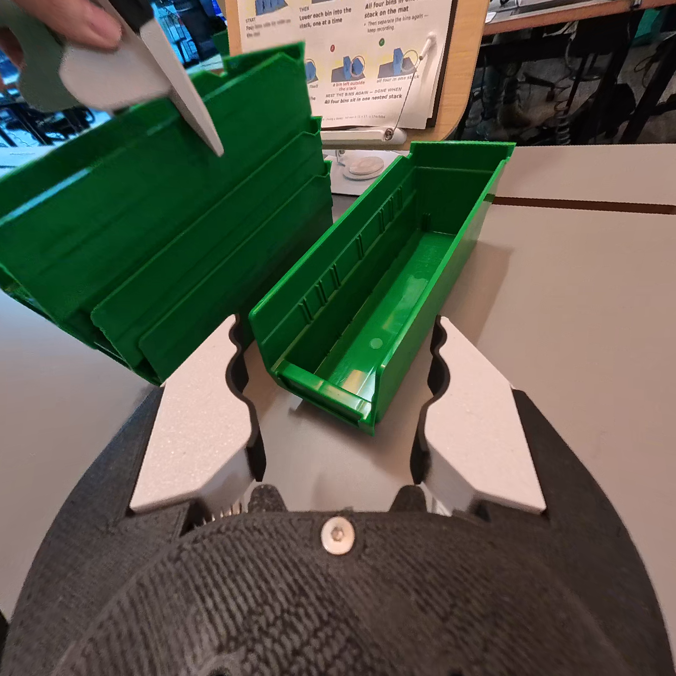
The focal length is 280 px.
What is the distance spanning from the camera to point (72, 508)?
0.186ft

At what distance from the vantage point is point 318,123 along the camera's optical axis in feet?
0.92

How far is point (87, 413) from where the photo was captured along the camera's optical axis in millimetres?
303

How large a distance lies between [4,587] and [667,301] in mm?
595

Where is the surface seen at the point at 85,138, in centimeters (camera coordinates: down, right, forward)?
(-14.3, -18.1, 20.4)

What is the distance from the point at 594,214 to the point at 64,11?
1.575 ft

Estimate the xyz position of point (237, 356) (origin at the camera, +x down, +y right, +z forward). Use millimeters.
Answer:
(7, -35, 100)

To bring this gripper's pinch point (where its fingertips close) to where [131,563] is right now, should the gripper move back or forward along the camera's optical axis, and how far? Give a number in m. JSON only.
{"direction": "back", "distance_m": 0.103}

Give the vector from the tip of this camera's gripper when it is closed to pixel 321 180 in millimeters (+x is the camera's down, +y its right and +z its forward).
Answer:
(-166, -18, 171)

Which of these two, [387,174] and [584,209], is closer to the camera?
[387,174]

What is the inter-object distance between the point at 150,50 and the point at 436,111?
287 mm

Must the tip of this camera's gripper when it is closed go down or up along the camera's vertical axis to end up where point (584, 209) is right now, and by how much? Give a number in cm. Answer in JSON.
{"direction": "up", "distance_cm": 14.3}

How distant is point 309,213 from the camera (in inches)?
12.87

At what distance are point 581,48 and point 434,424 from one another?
5.605 feet

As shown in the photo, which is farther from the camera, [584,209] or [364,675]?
[584,209]

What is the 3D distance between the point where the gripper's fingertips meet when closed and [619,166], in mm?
499

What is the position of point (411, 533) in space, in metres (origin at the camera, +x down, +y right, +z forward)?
(0.034, 0.013, 0.050)

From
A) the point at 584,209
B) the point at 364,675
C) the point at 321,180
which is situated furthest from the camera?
the point at 584,209

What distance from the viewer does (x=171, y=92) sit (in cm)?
16.8

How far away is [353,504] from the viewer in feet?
0.68

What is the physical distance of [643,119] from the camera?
1.30 metres

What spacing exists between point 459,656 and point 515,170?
54.9cm

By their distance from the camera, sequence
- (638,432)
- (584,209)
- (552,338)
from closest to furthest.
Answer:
(638,432) < (552,338) < (584,209)

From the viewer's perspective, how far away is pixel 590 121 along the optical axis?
54.04 inches

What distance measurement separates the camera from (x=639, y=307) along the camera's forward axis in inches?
10.07

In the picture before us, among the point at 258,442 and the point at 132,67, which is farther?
the point at 132,67

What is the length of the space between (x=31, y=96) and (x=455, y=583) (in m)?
0.34
